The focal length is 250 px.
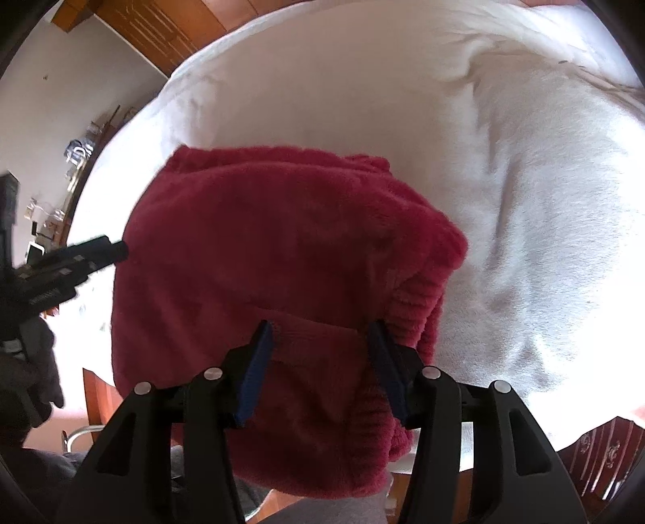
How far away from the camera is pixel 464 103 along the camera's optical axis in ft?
0.682

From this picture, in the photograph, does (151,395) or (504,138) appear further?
(504,138)

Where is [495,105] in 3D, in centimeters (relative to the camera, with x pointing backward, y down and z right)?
(-18.0, -17.8, 19.5)

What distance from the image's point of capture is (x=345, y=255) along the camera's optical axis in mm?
137

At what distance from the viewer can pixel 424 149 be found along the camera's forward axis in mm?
223

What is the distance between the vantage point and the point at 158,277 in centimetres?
16.7

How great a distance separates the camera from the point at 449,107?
216mm

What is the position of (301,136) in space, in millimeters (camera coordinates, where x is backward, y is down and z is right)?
(-280, -160, -22)

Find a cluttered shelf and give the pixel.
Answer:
(82,171)

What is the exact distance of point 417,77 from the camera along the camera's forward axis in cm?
23.6

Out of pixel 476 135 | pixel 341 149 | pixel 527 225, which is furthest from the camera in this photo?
pixel 341 149

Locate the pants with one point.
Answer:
(281, 250)

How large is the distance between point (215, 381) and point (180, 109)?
60.7cm

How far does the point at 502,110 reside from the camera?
0.174 metres

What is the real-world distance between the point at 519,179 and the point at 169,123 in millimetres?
649

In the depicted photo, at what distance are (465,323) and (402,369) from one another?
12.9 centimetres

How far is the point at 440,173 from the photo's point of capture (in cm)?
21.1

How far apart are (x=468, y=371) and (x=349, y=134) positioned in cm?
26.9

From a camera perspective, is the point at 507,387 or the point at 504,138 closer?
the point at 507,387
